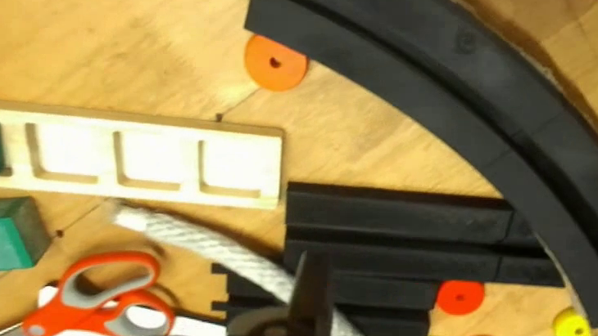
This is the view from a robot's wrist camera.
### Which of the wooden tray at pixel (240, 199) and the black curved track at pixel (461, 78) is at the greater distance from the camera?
the wooden tray

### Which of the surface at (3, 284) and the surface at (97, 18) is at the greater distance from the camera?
the surface at (3, 284)

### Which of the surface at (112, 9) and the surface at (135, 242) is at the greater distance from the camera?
the surface at (135, 242)

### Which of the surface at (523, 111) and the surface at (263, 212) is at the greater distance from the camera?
the surface at (263, 212)

